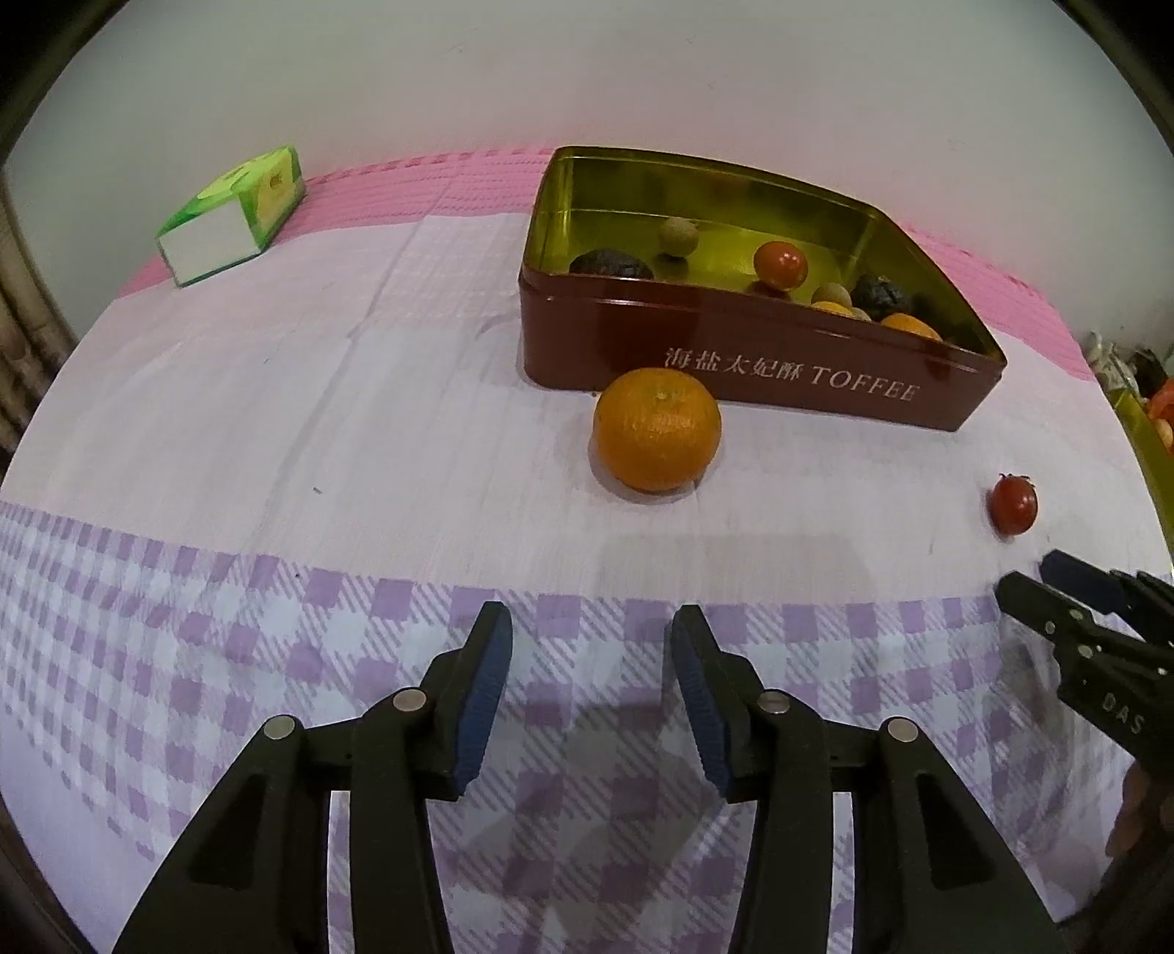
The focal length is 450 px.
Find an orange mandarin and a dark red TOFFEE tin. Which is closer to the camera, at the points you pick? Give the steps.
Orange mandarin: at (657, 428), depth ≈ 12.8 cm
Dark red TOFFEE tin: at (756, 371), depth ≈ 15.8 cm
Comparison: 12.8 < 15.8
Closer to the camera: orange mandarin
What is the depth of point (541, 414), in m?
0.162
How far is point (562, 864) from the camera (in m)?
0.089
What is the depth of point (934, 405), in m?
0.162
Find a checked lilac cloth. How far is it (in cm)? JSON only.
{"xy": [221, 661], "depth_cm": 10.4}
